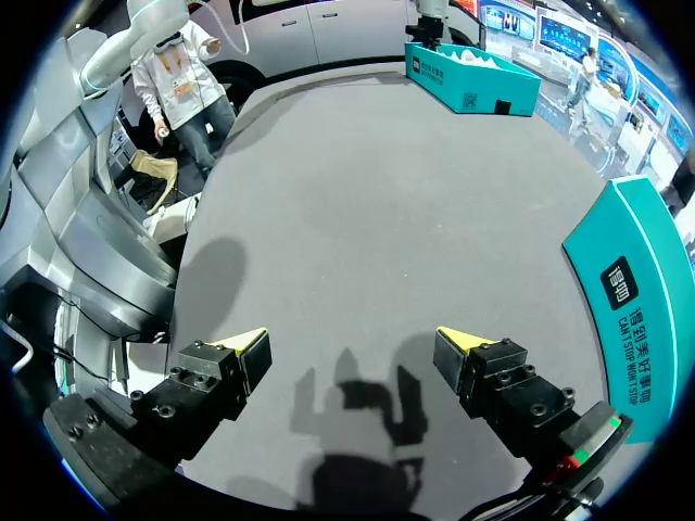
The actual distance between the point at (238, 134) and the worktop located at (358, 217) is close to 19.7 in.
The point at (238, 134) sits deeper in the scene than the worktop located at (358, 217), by 9.1 in.
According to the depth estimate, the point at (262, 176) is 16.0 in from the camera.
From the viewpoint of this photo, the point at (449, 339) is 3.8 in away.
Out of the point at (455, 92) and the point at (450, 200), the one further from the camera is the point at (455, 92).
